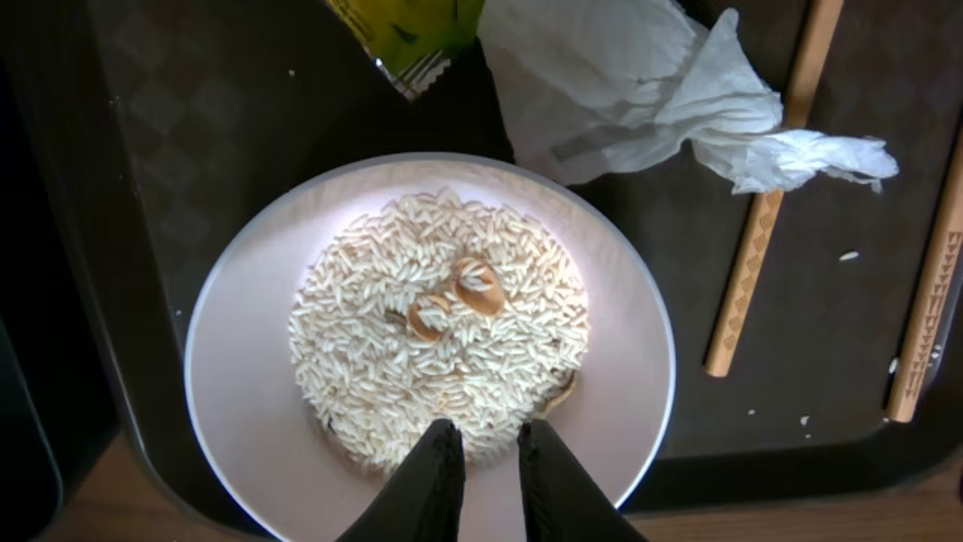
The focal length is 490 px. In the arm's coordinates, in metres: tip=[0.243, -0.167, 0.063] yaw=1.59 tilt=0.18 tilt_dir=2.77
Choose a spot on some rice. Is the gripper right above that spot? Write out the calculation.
Rice: at (385, 381)
Going straight down, the gripper lands at: (468, 330)
Error right in the picture: about -0.024 m
Error up in the picture: about -0.015 m
Picture right, in the arm's axes = (cos(yaw), sin(yaw)) = (cos(1.59), sin(1.59)) = (-0.019, 1.000)
Picture up, in the arm's axes = (-sin(yaw), cos(yaw)) = (-1.000, -0.019)
Move = error right * picture right + error up * picture up = -0.024 * (-0.019, 1.000) + (-0.015) * (-1.000, -0.019) = (0.015, -0.024) m
New position = tip + move = (0.243, -0.167) + (0.015, -0.024) = (0.258, -0.191) m
Length of the move = sqrt(0.015^2 + (-0.024)^2) = 0.028 m
Lined up (within 0.02 m)? 0.028 >= 0.02, so no
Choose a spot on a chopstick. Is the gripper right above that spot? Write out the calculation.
Chopstick: at (768, 202)
Going straight down, the gripper lands at: (468, 330)
Error right in the picture: about 0.095 m
Error up in the picture: about 0.038 m
Picture right, in the arm's axes = (cos(yaw), sin(yaw)) = (cos(1.59), sin(1.59)) = (-0.019, 1.000)
Picture up, in the arm's axes = (-sin(yaw), cos(yaw)) = (-1.000, -0.019)
Move = error right * picture right + error up * picture up = 0.095 * (-0.019, 1.000) + 0.038 * (-1.000, -0.019) = (-0.040, 0.094) m
New position = tip + move = (0.243, -0.167) + (-0.040, 0.094) = (0.203, -0.073) m
Length of the move = sqrt((-0.040)^2 + 0.094^2) = 0.102 m
Lined up (within 0.02 m)? 0.102 >= 0.02, so no
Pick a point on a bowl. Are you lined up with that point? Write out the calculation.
Bowl: at (306, 496)
Going straight down, the gripper lands at: (468, 330)
Error right in the picture: about -0.048 m
Error up in the picture: about -0.044 m
Picture right, in the arm's axes = (cos(yaw), sin(yaw)) = (cos(1.59), sin(1.59)) = (-0.019, 1.000)
Picture up, in the arm's axes = (-sin(yaw), cos(yaw)) = (-1.000, -0.019)
Move = error right * picture right + error up * picture up = -0.048 * (-0.019, 1.000) + (-0.044) * (-1.000, -0.019) = (0.045, -0.047) m
New position = tip + move = (0.243, -0.167) + (0.045, -0.047) = (0.288, -0.214) m
Length of the move = sqrt(0.045^2 + (-0.047)^2) = 0.065 m
Lined up (within 0.02 m)? 0.065 >= 0.02, so no
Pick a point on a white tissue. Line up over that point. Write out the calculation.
White tissue: at (623, 82)
Going straight down, the gripper lands at: (468, 330)
Error right in the picture: about 0.039 m
Error up in the picture: about 0.071 m
Picture right, in the arm's axes = (cos(yaw), sin(yaw)) = (cos(1.59), sin(1.59)) = (-0.019, 1.000)
Picture up, in the arm's axes = (-sin(yaw), cos(yaw)) = (-1.000, -0.019)
Move = error right * picture right + error up * picture up = 0.039 * (-0.019, 1.000) + 0.071 * (-1.000, -0.019) = (-0.072, 0.038) m
New position = tip + move = (0.243, -0.167) + (-0.072, 0.038) = (0.171, -0.129) m
Length of the move = sqrt((-0.072)^2 + 0.038^2) = 0.081 m
Lined up before the move (within 0.02 m)? 0.081 >= 0.02, so no
